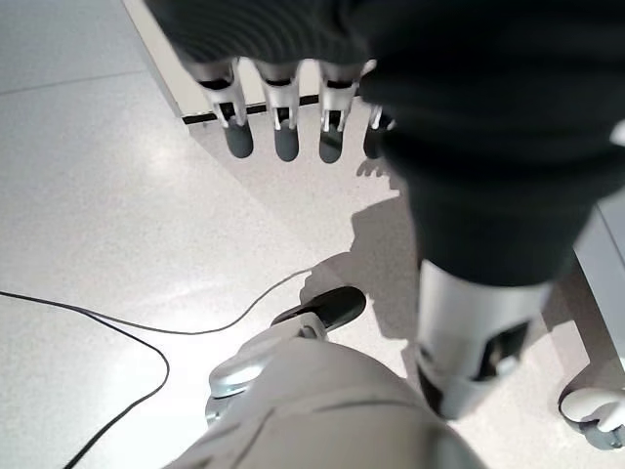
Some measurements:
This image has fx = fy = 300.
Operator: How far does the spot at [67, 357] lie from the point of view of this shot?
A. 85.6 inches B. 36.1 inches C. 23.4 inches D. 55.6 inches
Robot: C
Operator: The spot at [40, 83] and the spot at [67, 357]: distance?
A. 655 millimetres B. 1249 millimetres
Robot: A
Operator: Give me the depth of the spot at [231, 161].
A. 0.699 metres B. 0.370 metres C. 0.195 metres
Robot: A
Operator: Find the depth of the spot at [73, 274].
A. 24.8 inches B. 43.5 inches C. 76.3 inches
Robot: A
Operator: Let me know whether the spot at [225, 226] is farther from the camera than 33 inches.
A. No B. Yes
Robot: A
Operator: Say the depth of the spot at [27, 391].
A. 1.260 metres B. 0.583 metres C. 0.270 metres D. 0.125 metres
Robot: B
